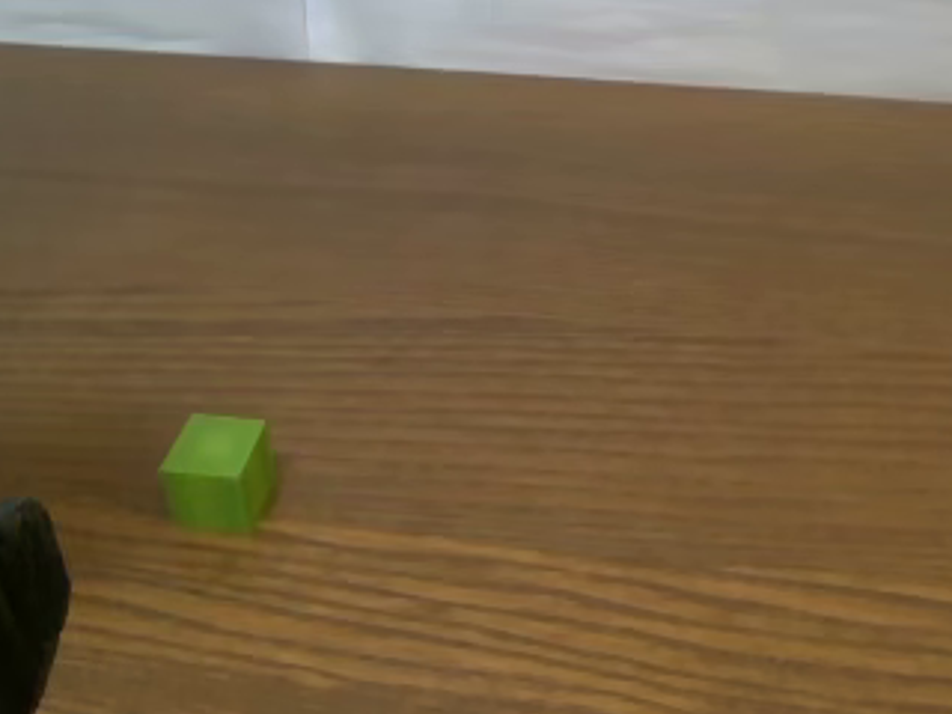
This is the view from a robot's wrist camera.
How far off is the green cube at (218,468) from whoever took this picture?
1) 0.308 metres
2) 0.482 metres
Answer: 1) 0.308 metres
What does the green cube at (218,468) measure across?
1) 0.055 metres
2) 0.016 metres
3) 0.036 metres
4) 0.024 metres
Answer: 3) 0.036 metres
